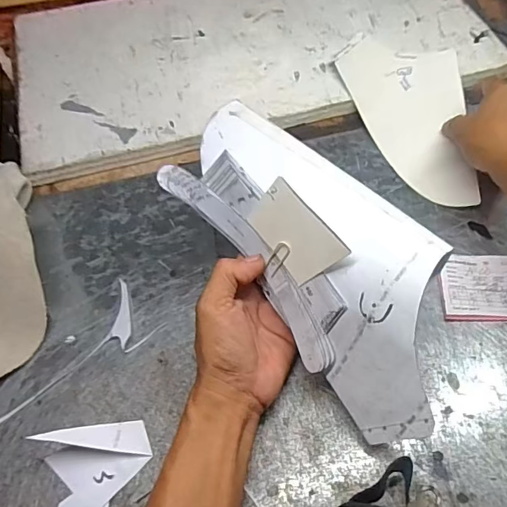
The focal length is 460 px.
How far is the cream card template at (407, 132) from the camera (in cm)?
51.5
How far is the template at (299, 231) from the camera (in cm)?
31.9
